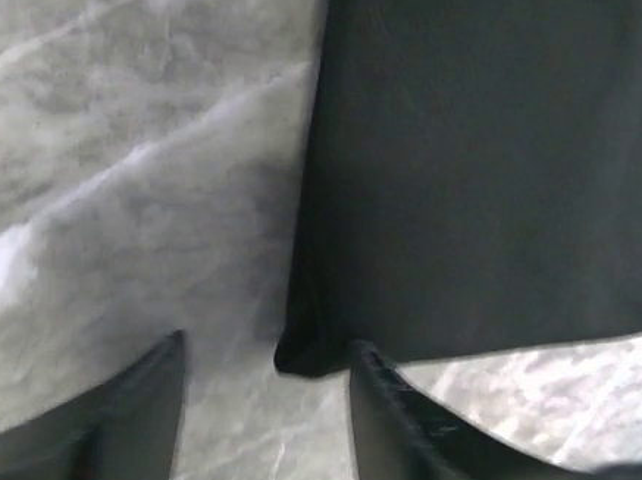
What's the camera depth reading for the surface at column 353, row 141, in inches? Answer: 5.9 in.
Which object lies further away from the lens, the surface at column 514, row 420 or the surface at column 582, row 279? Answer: The surface at column 514, row 420.
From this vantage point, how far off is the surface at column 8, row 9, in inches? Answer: 4.1 in.
